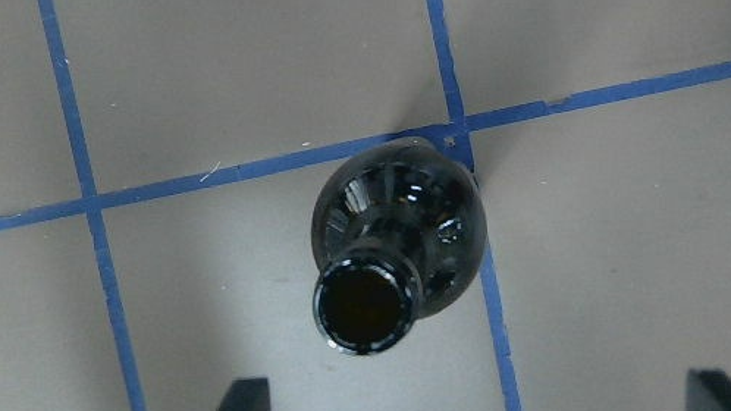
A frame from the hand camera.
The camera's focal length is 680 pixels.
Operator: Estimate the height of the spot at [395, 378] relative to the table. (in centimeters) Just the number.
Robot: 0.0
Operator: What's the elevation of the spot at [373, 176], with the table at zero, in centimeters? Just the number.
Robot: 16.1
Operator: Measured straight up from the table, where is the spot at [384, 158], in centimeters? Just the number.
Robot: 15.3
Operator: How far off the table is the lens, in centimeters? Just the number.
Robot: 41.9
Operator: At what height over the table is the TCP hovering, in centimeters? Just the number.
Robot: 26.3
